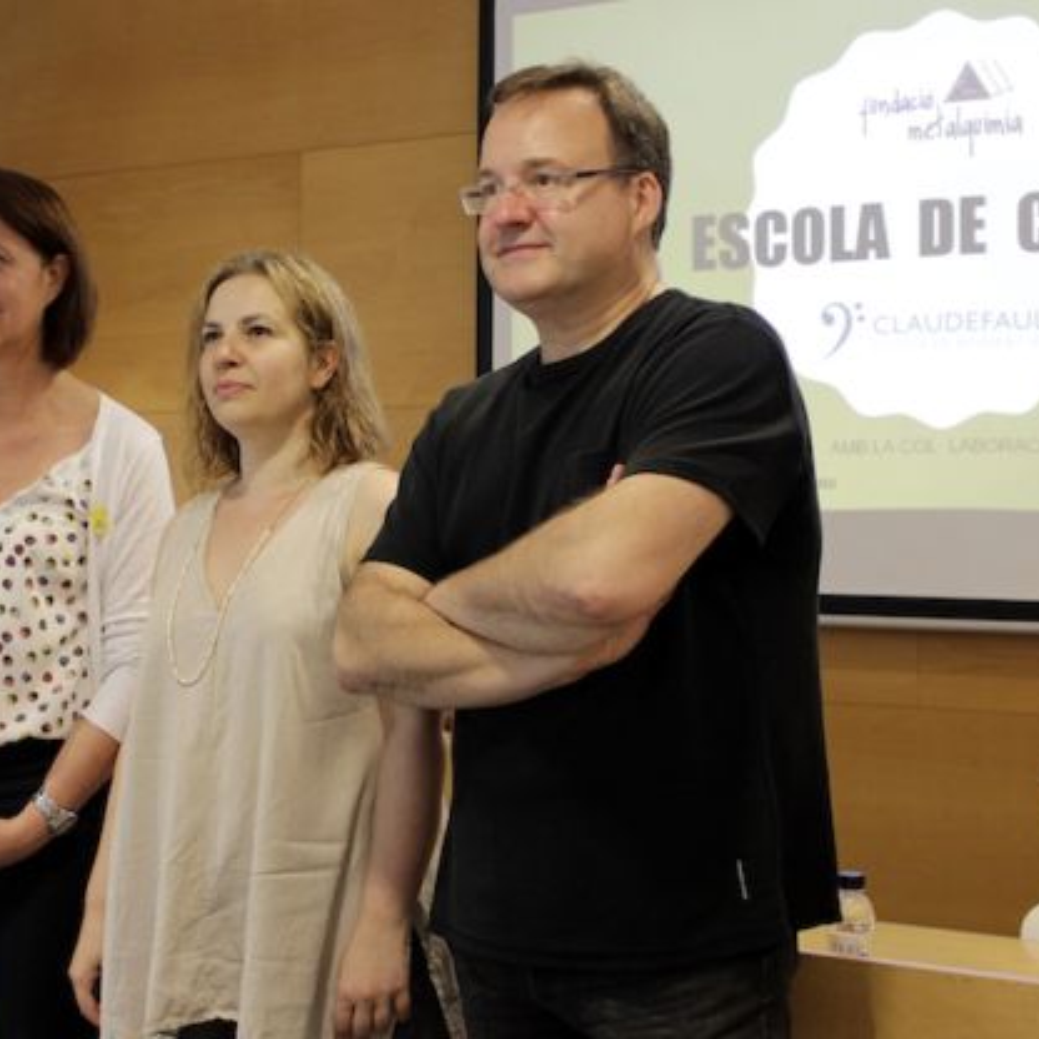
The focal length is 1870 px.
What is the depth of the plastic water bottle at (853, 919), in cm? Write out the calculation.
Opposite edges: (859, 871), (850, 957)
Real size ~ 12.0 cm
Size in the image = sqrt((859 - 850)**2 + (957 - 871)**2) = 86 px
Distance from the camera = focal length * real size / size in the image = 1870 * 12.0 / 86 = 260.9 cm
